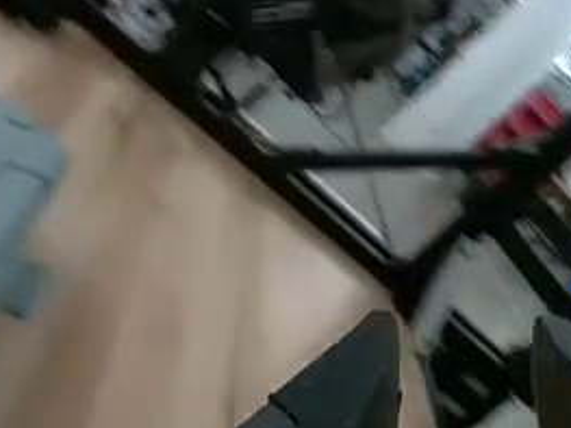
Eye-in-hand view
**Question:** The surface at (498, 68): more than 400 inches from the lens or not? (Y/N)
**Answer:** N

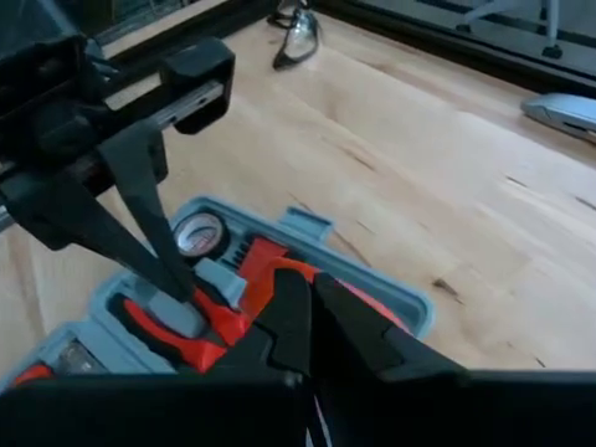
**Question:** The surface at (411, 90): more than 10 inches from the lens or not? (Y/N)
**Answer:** Y

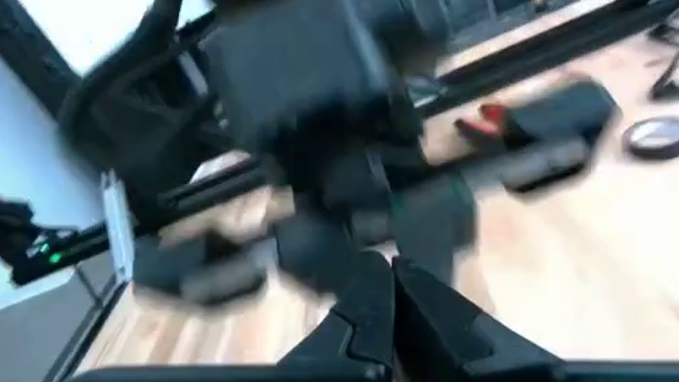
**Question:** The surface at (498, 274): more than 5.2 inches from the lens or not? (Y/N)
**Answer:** Y

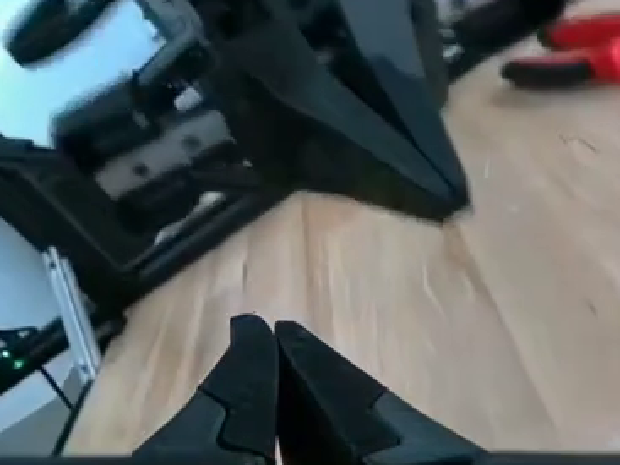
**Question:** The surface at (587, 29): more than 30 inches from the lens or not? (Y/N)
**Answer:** N

